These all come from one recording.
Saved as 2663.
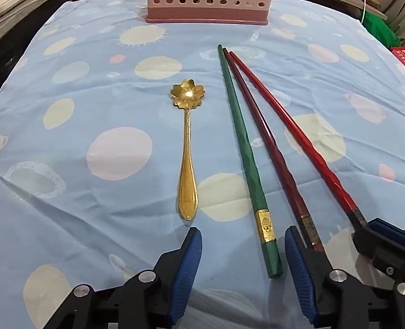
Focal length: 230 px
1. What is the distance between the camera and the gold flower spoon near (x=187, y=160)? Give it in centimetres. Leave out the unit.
15.4
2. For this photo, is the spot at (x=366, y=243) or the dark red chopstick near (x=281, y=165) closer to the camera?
spot at (x=366, y=243)
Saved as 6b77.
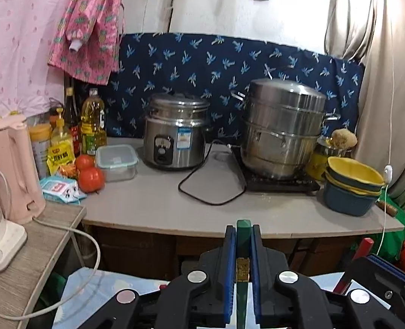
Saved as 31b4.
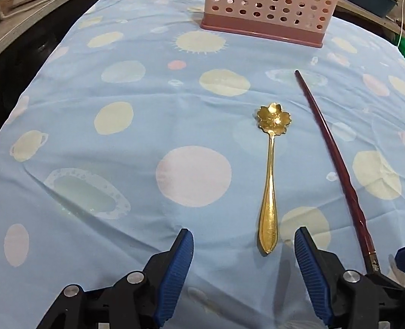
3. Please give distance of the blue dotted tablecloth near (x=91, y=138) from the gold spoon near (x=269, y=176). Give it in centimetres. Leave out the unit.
13.7
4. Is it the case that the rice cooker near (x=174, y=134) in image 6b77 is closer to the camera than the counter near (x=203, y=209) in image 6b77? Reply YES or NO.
NO.
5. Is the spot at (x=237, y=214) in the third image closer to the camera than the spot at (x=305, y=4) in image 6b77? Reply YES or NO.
YES.
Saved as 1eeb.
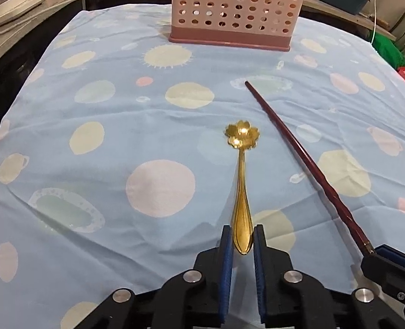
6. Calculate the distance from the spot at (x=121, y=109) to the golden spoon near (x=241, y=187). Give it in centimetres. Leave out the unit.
13.5
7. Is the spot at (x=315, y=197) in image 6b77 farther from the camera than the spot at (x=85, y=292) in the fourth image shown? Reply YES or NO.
YES.
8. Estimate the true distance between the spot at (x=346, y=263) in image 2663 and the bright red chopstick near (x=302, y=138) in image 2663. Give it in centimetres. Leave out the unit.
9.8
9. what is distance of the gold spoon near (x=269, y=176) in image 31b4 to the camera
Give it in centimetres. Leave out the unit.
15.2
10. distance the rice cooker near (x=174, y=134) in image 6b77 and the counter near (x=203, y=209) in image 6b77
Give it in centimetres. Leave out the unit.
27.5
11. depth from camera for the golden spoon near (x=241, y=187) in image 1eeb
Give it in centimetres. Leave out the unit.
16.0
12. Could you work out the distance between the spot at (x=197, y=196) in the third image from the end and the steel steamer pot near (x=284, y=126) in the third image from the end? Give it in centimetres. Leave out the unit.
34.4
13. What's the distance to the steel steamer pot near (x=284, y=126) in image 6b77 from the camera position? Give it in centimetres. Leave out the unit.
67.8
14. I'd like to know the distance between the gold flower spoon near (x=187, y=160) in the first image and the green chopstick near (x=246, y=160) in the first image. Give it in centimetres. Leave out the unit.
3.9
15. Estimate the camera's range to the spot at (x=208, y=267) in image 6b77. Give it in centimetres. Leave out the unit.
8.9
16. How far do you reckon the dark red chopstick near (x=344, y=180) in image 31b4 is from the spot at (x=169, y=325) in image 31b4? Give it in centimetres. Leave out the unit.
15.2
